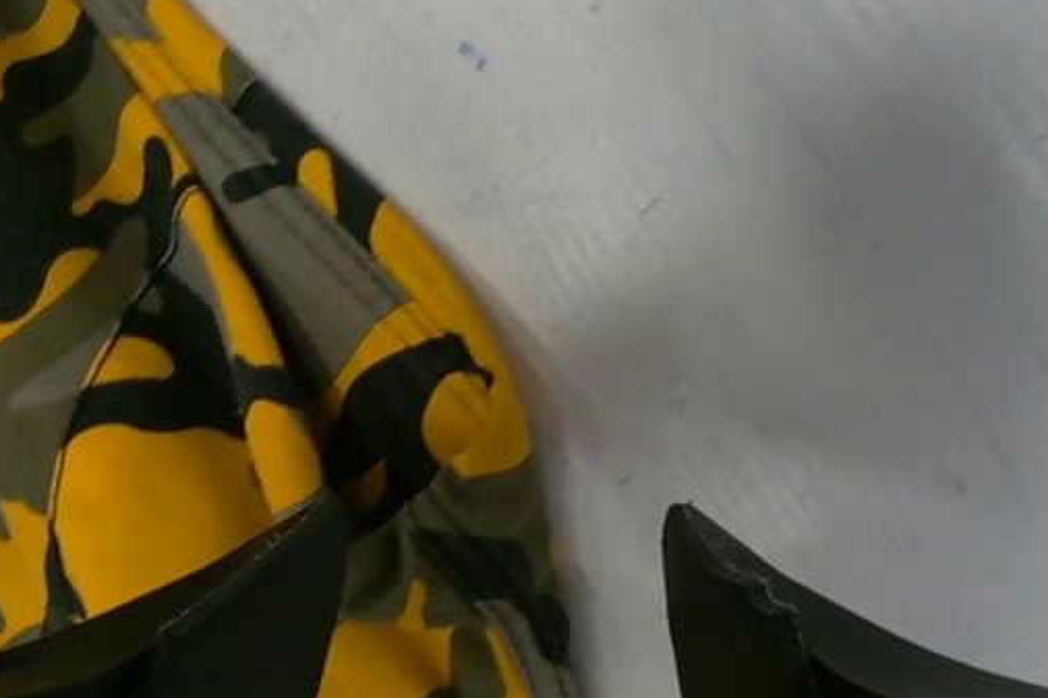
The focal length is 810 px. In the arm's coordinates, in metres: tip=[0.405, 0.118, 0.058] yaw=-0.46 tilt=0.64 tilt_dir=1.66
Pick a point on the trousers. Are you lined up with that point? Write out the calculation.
Trousers: at (187, 444)
Going straight down, the gripper lands at: (575, 448)
Error right in the picture ≈ -0.086 m
Error up in the picture ≈ -0.001 m
Picture right, in the arm's axes = (cos(yaw), sin(yaw)) = (cos(-0.46), sin(-0.46)) = (0.896, -0.444)
Picture up, in the arm's axes = (-sin(yaw), cos(yaw)) = (0.444, 0.896)
Move = error right * picture right + error up * picture up = -0.086 * (0.896, -0.444) + (-0.001) * (0.444, 0.896) = (-0.077, 0.037) m
New position = tip + move = (0.405, 0.118) + (-0.077, 0.037) = (0.328, 0.155) m
Length of the move = sqrt((-0.077)^2 + 0.037^2) = 0.085 m
Lined up (within 0.02 m)? 0.085 >= 0.02, so no
